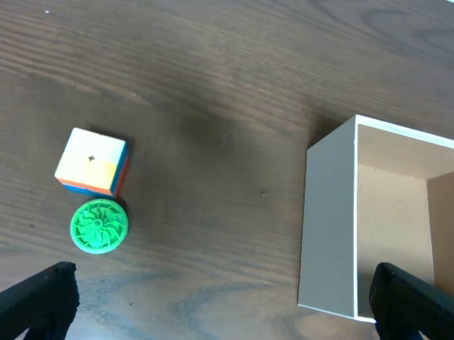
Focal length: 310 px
relative to the green disc, is the cube at (92, 161) down or up in the photo up
Would the fingers be to the left of the green disc in this picture? no
What's the horizontal direction, as seen in this image, that the cube at (92, 161) should be moved to line up with the gripper? right
If the gripper travels 8 cm the way it's pointing, do its fingertips stop short of the point level with the cube at (92, 161)? yes
